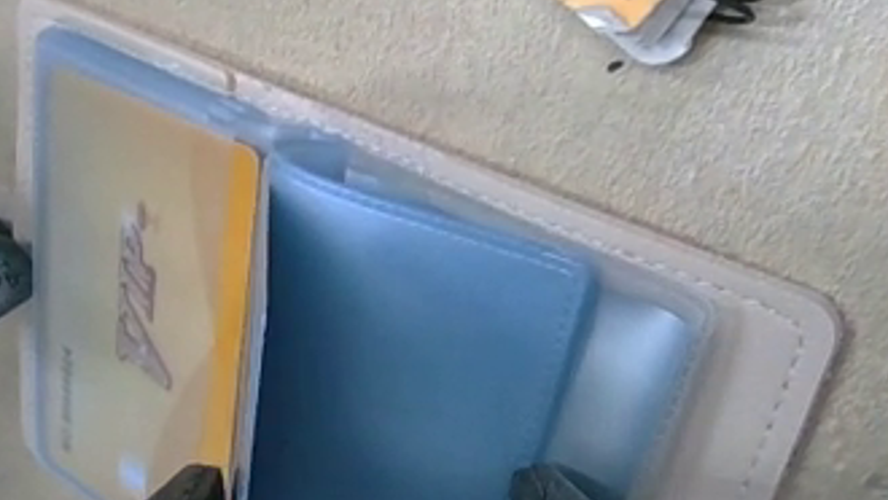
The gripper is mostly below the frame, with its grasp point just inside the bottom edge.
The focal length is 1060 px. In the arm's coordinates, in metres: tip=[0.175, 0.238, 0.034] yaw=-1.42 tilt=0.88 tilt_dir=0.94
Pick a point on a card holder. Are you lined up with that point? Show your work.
Card holder: at (426, 331)
Where the gripper would land if it went straight down: (429, 456)
Error right in the picture ≈ -0.001 m
Error up in the picture ≈ 0.019 m
Picture right, in the arm's axes = (cos(yaw), sin(yaw)) = (cos(-1.42), sin(-1.42)) = (0.150, -0.989)
Picture up, in the arm's axes = (-sin(yaw), cos(yaw)) = (0.989, 0.150)
Move = error right × picture right + error up × picture up = -0.001 × (0.150, -0.989) + 0.019 × (0.989, 0.150) = (0.019, 0.004) m
Target = tip + move = (0.175, 0.238) + (0.019, 0.004) = (0.194, 0.242) m
Distance to move = √(0.019² + 0.004²) = 0.019 m
Lined up (within 0.02 m)? 0.019 < 0.02, so yes
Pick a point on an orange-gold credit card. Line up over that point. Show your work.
Orange-gold credit card: at (152, 200)
Where the gripper would land if it went straight down: (429, 456)
Error right in the picture ≈ -0.059 m
Error up in the picture ≈ 0.033 m
Picture right, in the arm's axes = (cos(yaw), sin(yaw)) = (cos(-1.42), sin(-1.42)) = (0.150, -0.989)
Picture up, in the arm's axes = (-sin(yaw), cos(yaw)) = (0.989, 0.150)
Move = error right × picture right + error up × picture up = -0.059 × (0.150, -0.989) + 0.033 × (0.989, 0.150) = (0.024, 0.063) m
Target = tip + move = (0.175, 0.238) + (0.024, 0.063) = (0.199, 0.301) m
Distance to move = √(0.024² + 0.063²) = 0.067 m
Lined up before the move (within 0.02 m)? 0.067 ≥ 0.02, so no
